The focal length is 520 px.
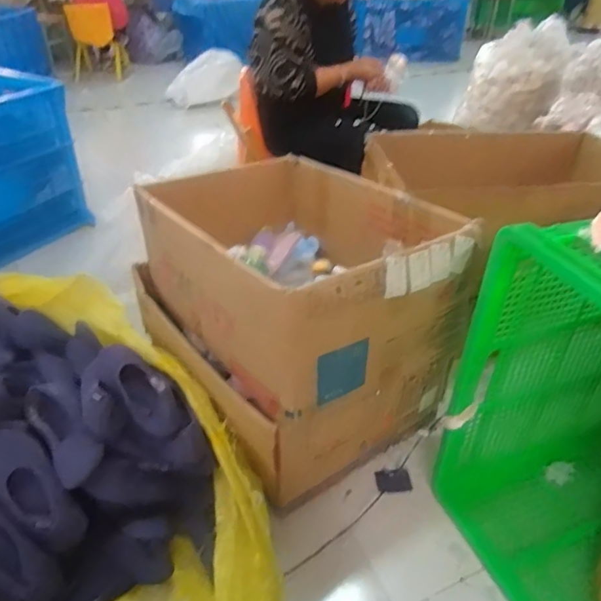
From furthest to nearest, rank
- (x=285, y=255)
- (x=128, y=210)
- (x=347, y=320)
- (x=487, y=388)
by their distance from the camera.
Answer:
(x=128, y=210)
(x=285, y=255)
(x=487, y=388)
(x=347, y=320)

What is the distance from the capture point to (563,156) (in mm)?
1720

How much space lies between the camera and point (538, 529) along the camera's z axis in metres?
1.09

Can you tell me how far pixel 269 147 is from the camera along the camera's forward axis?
1.97 metres

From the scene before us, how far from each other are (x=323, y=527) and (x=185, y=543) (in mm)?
291

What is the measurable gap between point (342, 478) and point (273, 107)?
1300 mm

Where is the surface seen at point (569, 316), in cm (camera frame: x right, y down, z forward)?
(52.0, 3.2, 100.7)

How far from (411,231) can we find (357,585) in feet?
2.50

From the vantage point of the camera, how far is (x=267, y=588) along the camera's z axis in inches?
36.19

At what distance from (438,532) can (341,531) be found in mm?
207

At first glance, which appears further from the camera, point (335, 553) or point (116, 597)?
point (335, 553)

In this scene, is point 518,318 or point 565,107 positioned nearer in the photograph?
point 518,318

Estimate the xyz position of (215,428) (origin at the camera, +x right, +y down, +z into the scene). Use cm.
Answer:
(-17.3, 26.3, 106.2)

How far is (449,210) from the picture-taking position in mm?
1104

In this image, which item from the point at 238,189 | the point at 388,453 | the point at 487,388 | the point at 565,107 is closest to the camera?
the point at 487,388

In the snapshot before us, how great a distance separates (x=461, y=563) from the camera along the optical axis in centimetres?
105.0

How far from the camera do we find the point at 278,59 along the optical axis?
173.4cm

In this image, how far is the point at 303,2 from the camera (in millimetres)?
1691

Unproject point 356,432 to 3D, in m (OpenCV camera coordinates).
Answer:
(0.119, 0.282, 1.111)

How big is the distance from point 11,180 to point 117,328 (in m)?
1.02

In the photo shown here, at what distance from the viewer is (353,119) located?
195.2 centimetres

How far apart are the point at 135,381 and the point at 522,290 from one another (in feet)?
2.57
